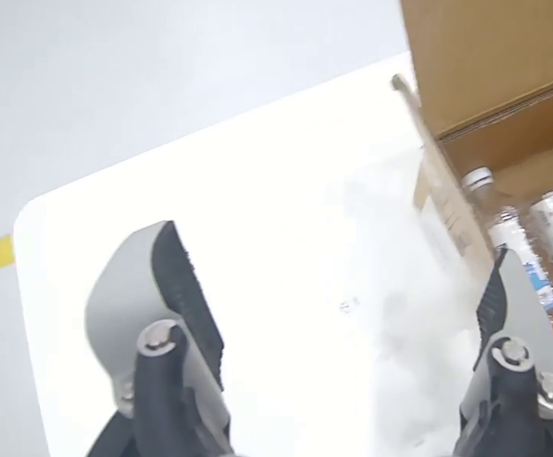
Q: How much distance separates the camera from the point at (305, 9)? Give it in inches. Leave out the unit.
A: 48.5
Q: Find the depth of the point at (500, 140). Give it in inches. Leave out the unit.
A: 12.1
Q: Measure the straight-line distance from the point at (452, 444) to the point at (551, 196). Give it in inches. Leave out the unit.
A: 11.2
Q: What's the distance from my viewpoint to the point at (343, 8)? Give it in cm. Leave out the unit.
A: 120.0
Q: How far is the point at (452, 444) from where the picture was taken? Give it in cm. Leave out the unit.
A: 35.3
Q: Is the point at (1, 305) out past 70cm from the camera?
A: Yes.
